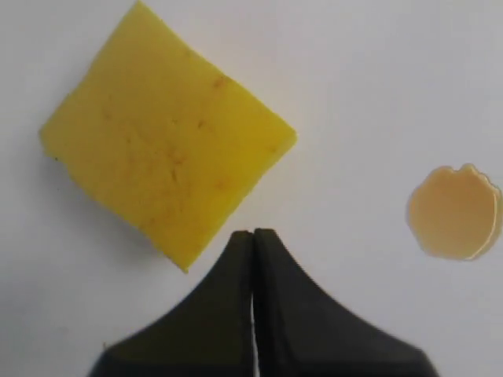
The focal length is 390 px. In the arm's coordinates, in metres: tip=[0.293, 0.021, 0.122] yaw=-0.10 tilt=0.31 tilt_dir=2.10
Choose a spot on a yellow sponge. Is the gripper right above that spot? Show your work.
Yellow sponge: at (166, 144)
Spot straight below the gripper: (291, 197)
Offset right in the picture ≈ -0.064 m
Offset up in the picture ≈ 0.036 m
Picture right, in the arm's axes = (cos(yaw), sin(yaw)) = (cos(-0.10), sin(-0.10)) = (0.995, -0.100)
Picture up, in the arm's axes = (-sin(yaw), cos(yaw)) = (0.100, 0.995)
Move = offset right * picture right + offset up * picture up = -0.064 * (0.995, -0.100) + 0.036 * (0.100, 0.995) = (-0.060, 0.042) m
Goal = tip + move = (0.293, 0.021) + (-0.060, 0.042) = (0.233, 0.063) m
Distance to move = sqrt((-0.060)^2 + 0.042^2) = 0.073 m
Lined up (within 0.02 m)? 0.073 >= 0.02, so no
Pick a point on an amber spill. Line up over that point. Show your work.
Amber spill: at (454, 212)
Spot straight below the gripper: (291, 197)
Offset right in the picture ≈ 0.099 m
Offset up in the picture ≈ -0.005 m
Picture right, in the arm's axes = (cos(yaw), sin(yaw)) = (cos(-0.10), sin(-0.10)) = (0.995, -0.100)
Picture up, in the arm's axes = (-sin(yaw), cos(yaw)) = (0.100, 0.995)
Move = offset right * picture right + offset up * picture up = 0.099 * (0.995, -0.100) + (-0.005) * (0.100, 0.995) = (0.098, -0.015) m
Goal = tip + move = (0.293, 0.021) + (0.098, -0.015) = (0.391, 0.006) m
Distance to move = sqrt(0.098^2 + (-0.015)^2) = 0.099 m
Lined up before the move (within 0.02 m)? 0.099 >= 0.02, so no
